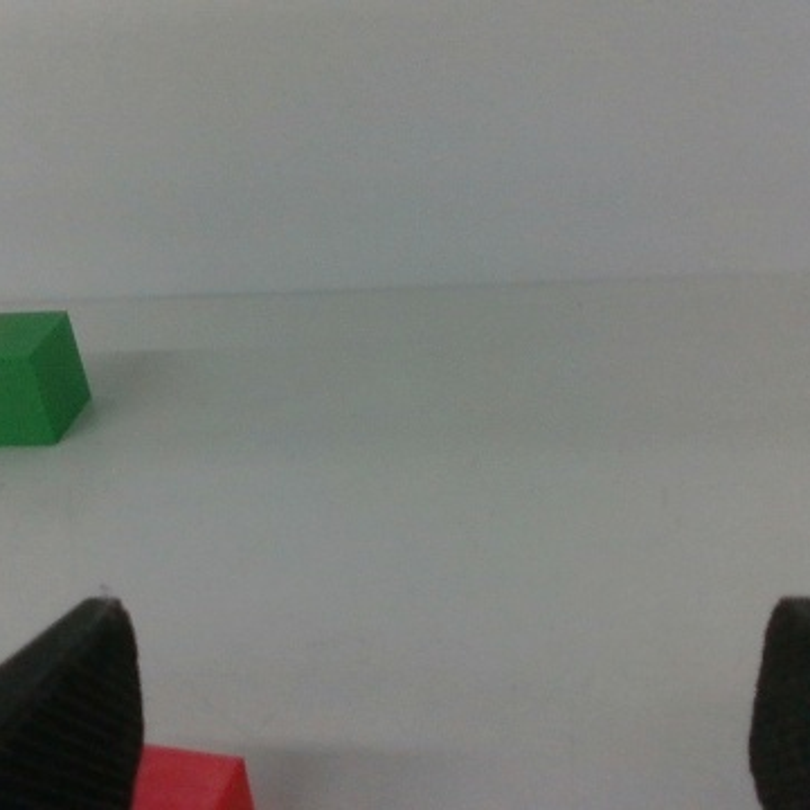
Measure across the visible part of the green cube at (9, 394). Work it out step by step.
Real size ≈ 6.9 cm
Endpoints: (6, 313), (11, 443)
Size in pixels = √((11 − 6)² + (443 − 313)²) = 130 px
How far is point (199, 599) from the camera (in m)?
0.392
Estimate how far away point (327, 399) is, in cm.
53.3
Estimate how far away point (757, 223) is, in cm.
60.0
